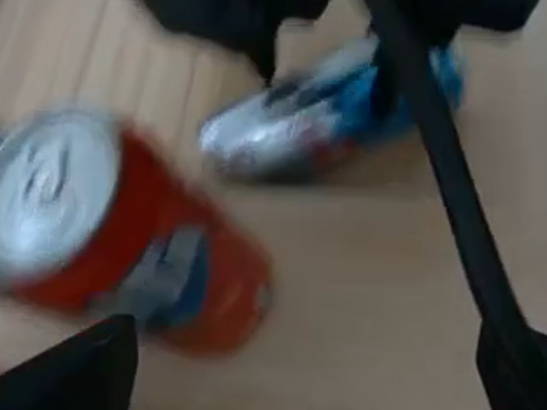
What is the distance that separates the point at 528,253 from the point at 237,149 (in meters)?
0.146

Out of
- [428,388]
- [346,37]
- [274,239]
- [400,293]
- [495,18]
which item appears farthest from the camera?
[346,37]

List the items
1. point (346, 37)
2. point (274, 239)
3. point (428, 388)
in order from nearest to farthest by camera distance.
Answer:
point (428, 388)
point (274, 239)
point (346, 37)

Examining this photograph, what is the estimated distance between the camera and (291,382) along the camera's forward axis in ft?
0.790

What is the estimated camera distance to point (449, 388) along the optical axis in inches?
8.70

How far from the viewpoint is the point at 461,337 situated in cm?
22.8

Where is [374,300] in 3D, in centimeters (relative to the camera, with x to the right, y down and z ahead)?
(4.4, 4.2, 24.6)

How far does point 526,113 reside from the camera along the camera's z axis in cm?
30.3

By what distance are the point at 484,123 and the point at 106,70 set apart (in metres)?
0.266

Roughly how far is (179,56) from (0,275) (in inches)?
10.67

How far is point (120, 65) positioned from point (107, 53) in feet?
0.062

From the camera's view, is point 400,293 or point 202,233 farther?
point 400,293

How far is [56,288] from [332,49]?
256 millimetres

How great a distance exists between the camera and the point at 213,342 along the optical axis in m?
0.217

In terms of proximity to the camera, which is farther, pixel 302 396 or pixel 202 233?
pixel 302 396

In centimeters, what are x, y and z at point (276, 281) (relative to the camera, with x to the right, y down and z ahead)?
(0.1, 3.6, 26.3)

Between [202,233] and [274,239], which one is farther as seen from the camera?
[274,239]

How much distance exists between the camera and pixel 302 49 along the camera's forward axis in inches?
14.47

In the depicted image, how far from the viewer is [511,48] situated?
32.1 cm

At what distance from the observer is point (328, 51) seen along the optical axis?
361mm

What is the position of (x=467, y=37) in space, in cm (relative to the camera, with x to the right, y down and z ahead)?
(11.0, -9.5, 33.3)

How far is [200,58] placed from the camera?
39.3cm
